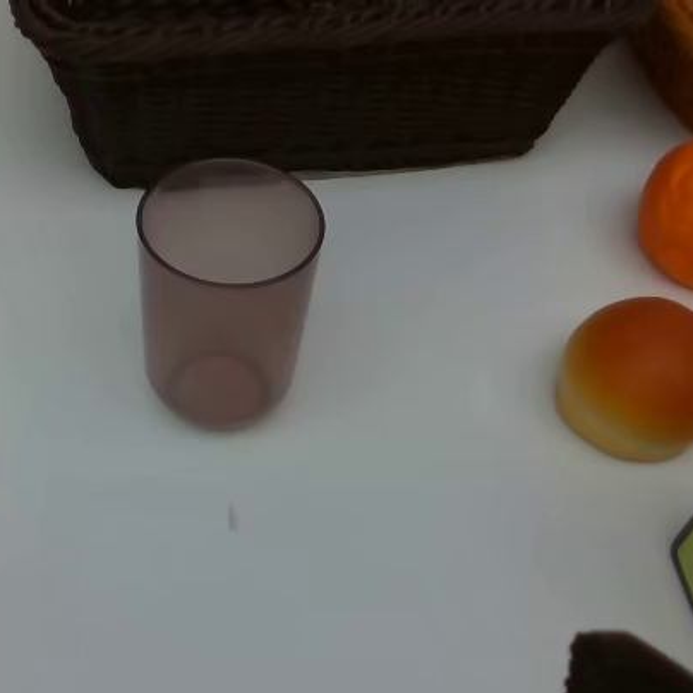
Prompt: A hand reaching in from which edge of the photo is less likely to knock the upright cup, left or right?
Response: right

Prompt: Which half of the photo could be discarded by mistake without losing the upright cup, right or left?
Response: right

